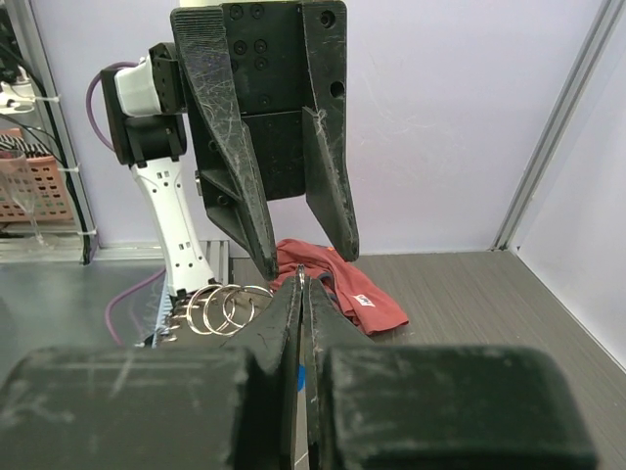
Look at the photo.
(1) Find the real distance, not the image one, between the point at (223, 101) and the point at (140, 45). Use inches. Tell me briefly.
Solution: My estimate is 23 inches.
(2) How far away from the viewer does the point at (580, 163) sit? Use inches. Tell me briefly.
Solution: 32 inches or so.
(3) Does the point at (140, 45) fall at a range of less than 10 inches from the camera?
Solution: No
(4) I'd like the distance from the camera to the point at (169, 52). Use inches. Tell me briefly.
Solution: Roughly 12 inches from the viewpoint.
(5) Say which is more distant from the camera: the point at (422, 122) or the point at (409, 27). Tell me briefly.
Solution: Looks like the point at (422, 122).
